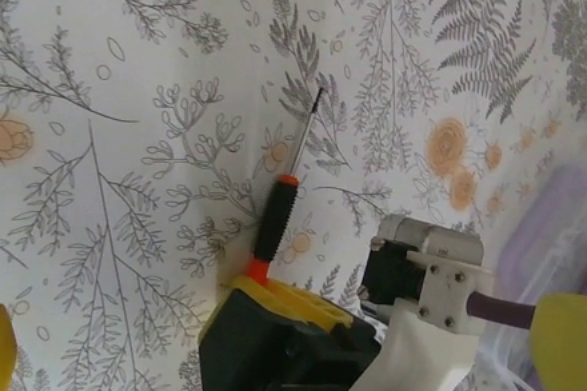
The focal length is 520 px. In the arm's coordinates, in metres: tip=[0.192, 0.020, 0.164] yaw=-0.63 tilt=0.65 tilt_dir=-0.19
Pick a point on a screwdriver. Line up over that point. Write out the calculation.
Screwdriver: pixel (282, 196)
Where the gripper would land: (63, 162)
Error right in the picture ≈ 0.106 m
Error up in the picture ≈ -0.034 m
Picture right, in the arm's axes = (cos(yaw), sin(yaw)) = (cos(-0.63), sin(-0.63)) = (0.808, -0.589)
Picture up, in the arm's axes = (-sin(yaw), cos(yaw)) = (0.589, 0.808)
Move = error right · picture right + error up · picture up = 0.106 · (0.808, -0.589) + (-0.034) · (0.589, 0.808) = (0.066, -0.090) m
Goal = tip + move = (0.192, 0.020) + (0.066, -0.090) = (0.258, -0.070) m
Distance to move = √(0.066² + (-0.090)²) = 0.112 m
Already lined up (within 0.02 m)? 0.112 ≥ 0.02, so no
